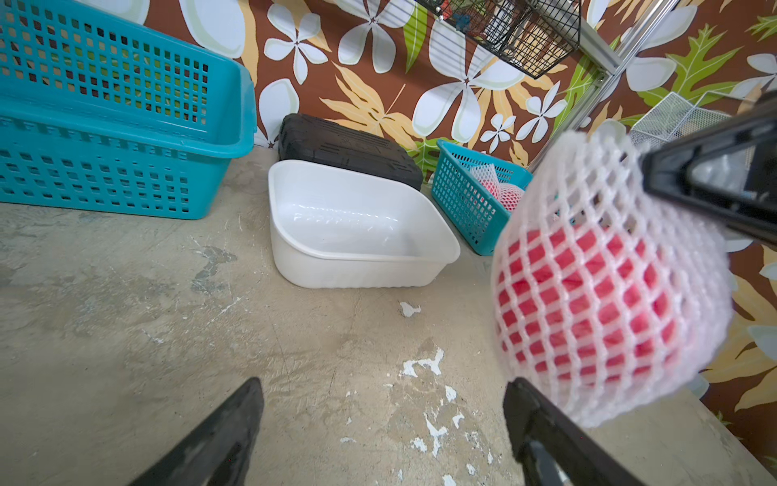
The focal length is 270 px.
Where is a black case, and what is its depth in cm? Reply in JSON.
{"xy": [314, 140], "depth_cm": 40.9}
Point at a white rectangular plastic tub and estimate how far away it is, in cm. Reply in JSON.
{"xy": [357, 231], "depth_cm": 40.6}
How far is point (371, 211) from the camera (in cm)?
43.7
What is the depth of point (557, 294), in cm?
11.5
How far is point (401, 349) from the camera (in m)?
0.295
